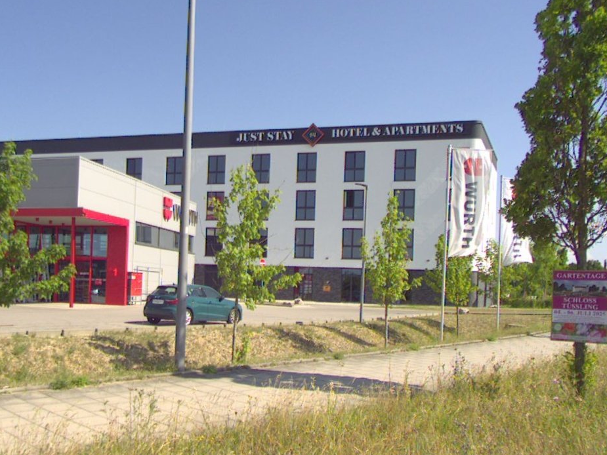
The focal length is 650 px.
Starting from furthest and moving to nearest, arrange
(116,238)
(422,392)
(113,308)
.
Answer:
(116,238)
(113,308)
(422,392)

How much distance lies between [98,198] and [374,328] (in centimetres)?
1421

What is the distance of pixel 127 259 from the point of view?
33.8 meters

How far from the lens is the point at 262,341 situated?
21.5 metres

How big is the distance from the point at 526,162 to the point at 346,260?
47133 mm

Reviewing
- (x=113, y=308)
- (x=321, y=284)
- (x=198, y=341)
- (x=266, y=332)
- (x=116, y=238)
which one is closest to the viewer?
(x=198, y=341)

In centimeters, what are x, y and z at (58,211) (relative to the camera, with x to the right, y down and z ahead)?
(-1099, -73, 2806)

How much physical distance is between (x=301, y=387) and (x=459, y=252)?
18.0m

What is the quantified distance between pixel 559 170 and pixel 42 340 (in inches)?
496

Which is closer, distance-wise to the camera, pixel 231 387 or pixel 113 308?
pixel 231 387

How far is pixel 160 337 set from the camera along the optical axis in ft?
61.1

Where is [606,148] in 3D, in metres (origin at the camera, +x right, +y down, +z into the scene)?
(3.49, -0.86, 8.42)

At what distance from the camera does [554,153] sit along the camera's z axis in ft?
30.7

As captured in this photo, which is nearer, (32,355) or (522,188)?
(522,188)

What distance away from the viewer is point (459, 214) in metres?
25.7

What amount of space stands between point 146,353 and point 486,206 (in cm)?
1450

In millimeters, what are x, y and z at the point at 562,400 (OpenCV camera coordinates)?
(2920, 1929, 7906)

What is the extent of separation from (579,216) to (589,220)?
14 centimetres

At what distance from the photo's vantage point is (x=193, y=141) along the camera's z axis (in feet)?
30.7

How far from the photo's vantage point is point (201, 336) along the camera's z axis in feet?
65.3

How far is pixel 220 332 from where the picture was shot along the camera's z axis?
20.7m

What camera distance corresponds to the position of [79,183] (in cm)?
2879
